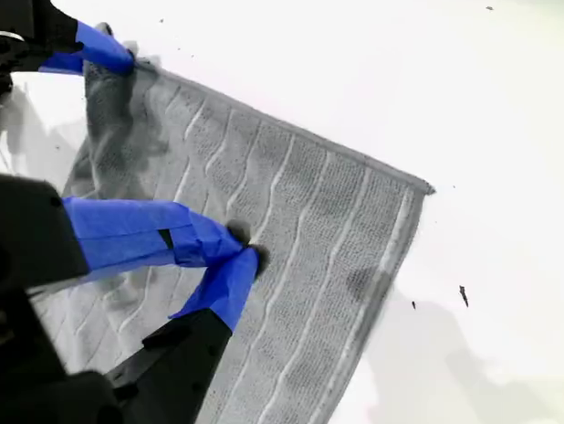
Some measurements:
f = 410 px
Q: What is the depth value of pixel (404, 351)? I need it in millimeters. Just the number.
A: 196
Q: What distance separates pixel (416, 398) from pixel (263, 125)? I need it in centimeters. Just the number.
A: 16.3
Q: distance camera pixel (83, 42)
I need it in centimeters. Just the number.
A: 26.5
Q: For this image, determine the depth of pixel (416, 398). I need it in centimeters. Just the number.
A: 19.3
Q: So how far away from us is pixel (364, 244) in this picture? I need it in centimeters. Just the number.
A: 20.5
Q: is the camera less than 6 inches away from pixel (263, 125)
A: No.
